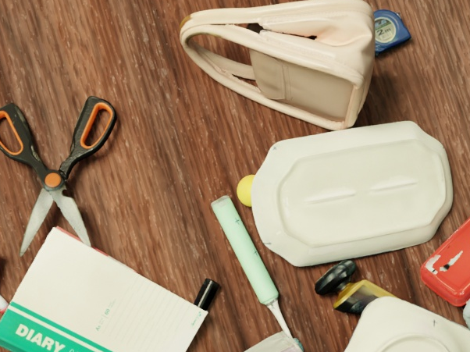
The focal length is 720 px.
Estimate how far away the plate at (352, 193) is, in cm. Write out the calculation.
Edge pixels: (251, 210), (451, 174)
Physical size ≈ 25.1 cm
Apparent size = √((451 - 251)² + (210 - 174)²) = 203 px
Distance from the camera = focal length · physical size / apparent size = 720 · 25.1 / 203 = 89.0 cm
